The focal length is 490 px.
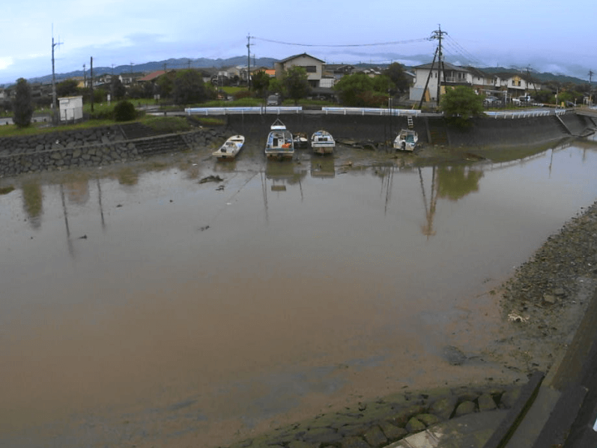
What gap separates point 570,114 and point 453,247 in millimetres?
34046

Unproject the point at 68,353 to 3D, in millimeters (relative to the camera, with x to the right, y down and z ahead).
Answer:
(-3653, 2070, 7978)

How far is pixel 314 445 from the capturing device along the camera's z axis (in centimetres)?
539

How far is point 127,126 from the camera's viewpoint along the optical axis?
79.9ft

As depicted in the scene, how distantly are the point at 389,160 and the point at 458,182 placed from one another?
180 inches

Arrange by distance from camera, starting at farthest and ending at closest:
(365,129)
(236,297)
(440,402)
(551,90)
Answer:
1. (551,90)
2. (365,129)
3. (236,297)
4. (440,402)

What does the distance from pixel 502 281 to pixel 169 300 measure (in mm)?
6771

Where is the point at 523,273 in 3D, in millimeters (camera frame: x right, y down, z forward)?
(4860, 1061, 10272)

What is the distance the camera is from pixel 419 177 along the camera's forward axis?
20182 millimetres

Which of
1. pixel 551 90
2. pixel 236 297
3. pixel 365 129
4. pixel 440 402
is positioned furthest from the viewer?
pixel 551 90

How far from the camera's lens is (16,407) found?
22.5 feet

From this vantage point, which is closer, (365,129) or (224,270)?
(224,270)

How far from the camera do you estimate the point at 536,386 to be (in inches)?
229

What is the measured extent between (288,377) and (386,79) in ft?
109

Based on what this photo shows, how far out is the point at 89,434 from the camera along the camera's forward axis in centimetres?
629

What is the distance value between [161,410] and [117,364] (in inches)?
57.0

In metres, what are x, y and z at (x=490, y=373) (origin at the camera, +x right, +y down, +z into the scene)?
(2.77, 2.16, 6.89)

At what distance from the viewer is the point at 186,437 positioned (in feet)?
20.1

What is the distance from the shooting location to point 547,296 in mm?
8935

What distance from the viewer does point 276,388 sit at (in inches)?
271

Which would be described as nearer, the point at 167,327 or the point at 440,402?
the point at 440,402

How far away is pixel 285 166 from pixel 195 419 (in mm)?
16246

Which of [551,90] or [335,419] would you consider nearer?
[335,419]
